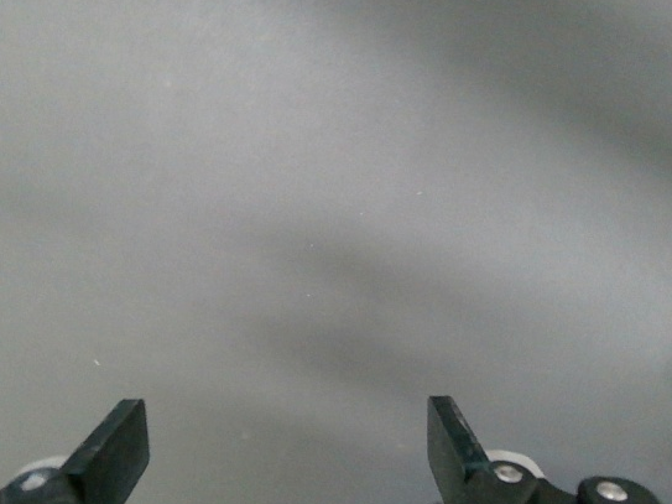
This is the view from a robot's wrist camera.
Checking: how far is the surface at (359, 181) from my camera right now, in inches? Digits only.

16

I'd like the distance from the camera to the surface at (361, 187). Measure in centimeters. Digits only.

42

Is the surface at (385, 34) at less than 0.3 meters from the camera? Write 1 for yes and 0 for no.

0

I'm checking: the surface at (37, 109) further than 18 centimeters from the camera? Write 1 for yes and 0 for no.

1

